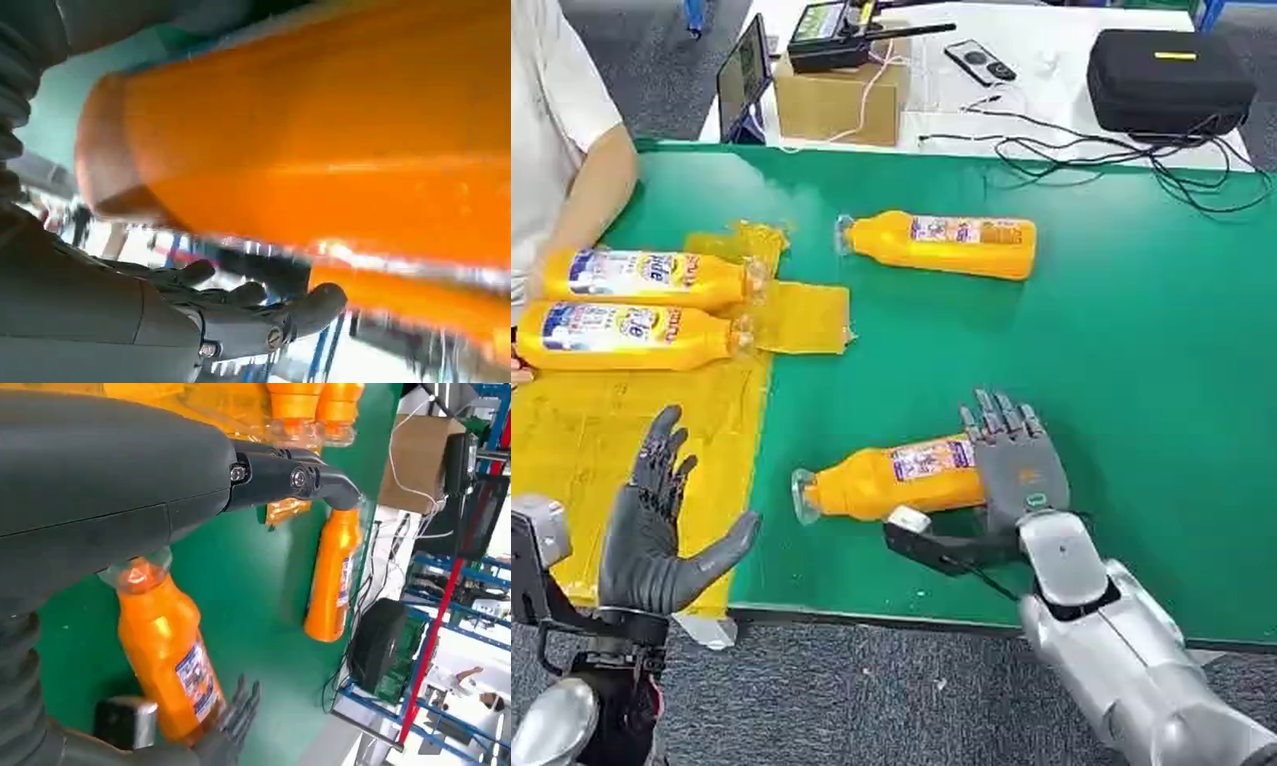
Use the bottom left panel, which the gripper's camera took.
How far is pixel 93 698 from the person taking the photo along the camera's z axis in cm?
36.7

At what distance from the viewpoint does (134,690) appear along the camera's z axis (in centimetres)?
40.3

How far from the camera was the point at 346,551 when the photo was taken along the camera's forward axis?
0.61m

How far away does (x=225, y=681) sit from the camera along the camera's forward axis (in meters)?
0.56

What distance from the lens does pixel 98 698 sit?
0.37m

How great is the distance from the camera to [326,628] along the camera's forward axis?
668mm

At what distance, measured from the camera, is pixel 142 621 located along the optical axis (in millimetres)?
313

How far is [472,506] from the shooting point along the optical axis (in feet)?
5.53

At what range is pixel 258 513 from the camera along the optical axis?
482mm
